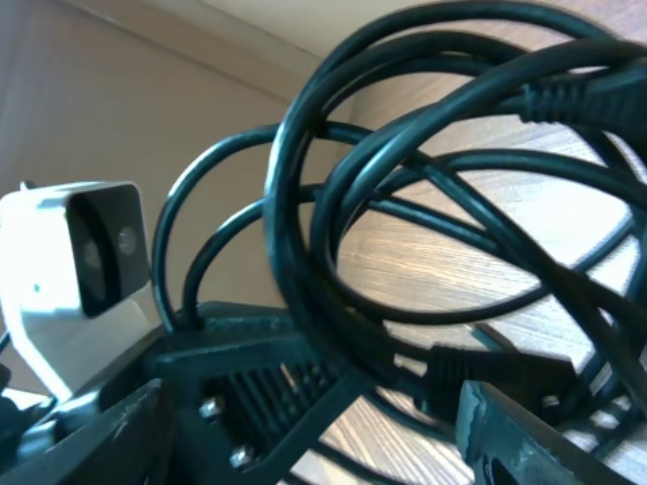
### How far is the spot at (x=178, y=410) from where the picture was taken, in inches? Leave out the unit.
5.7

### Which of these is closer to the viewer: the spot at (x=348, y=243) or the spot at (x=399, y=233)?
spot at (x=399, y=233)

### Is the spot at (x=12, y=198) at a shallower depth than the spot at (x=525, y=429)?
nope

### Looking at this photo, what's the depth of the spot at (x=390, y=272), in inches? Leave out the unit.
21.7

